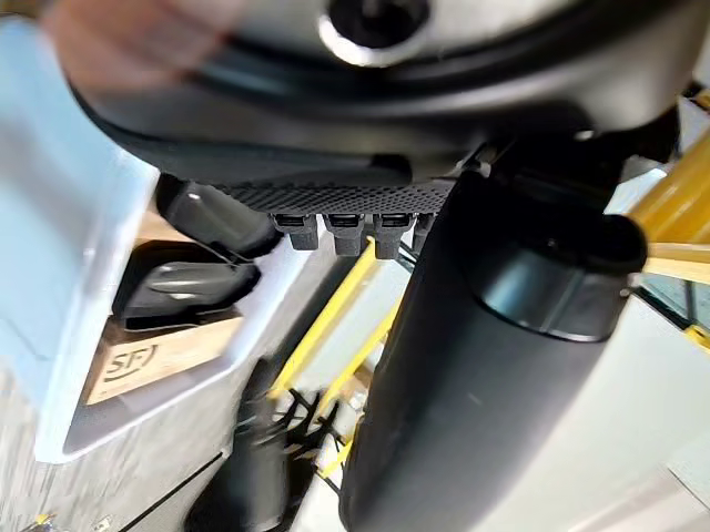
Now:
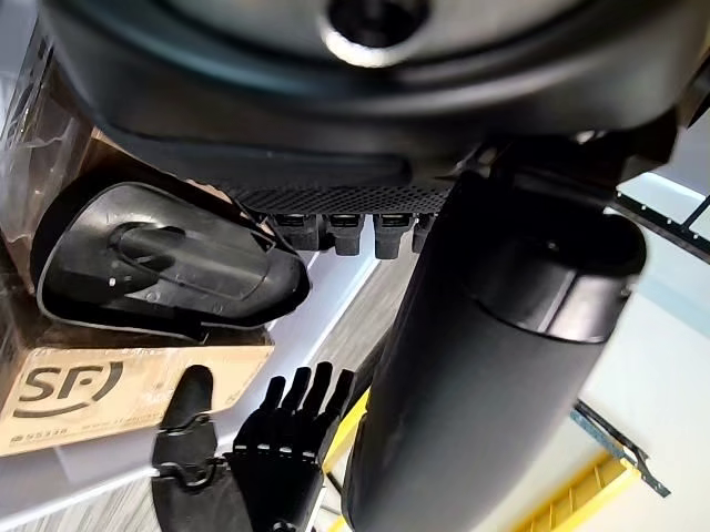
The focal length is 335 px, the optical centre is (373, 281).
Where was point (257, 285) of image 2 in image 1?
[226, 283]
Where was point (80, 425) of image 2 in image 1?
[136, 380]
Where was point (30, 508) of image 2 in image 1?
[115, 429]
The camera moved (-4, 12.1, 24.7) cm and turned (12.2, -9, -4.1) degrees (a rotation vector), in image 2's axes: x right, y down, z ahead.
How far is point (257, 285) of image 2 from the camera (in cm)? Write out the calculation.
In image 1: (226, 283)
Lens distortion: small
Corrected for the turn = (226, 283) rotated by (-12.2, 9, 4.1) degrees = (281, 345)
Parallax in y = 345 − 285 = 60 px
Pixels from centre = 345 − 281 = 64 px
Depth = (focal length × move down − pixels from centre × move ahead) ÷ parallax = (335 × 12.1 − 64 × 24.7) ÷ 60 = (4053.5 − 1580.8) ÷ 60 = 2472.7 ÷ 60 = 41.2 cm
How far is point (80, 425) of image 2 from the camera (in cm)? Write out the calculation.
In image 1: (136, 380)
Lens distortion: small
Corrected for the turn = (136, 380) rotated by (-12.2, 9, 4.1) degrees = (184, 434)
Parallax in x = 184 − 80 = 104 px
Pixels from centre = 184 − 373 = -189 px
Depth = (focal length × move right − pixels from centre × move ahead) ÷ parallax = (335 × (-4) − (-189) × 24.7) ÷ 104 = (-1340 − (-4668.3)) ÷ 104 = 3328.3 ÷ 104 = 32.0 cm
